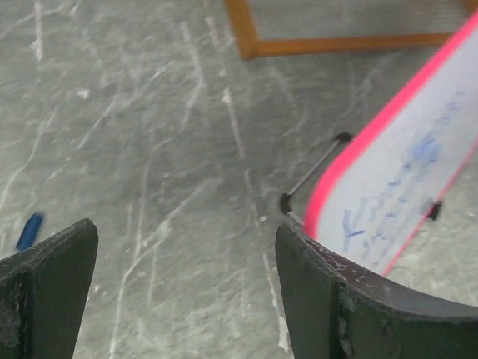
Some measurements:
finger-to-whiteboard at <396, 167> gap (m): 0.162
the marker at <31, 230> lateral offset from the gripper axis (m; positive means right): -0.166
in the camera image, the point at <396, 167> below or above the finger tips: above
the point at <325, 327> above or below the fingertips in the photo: below
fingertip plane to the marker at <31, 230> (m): 0.109
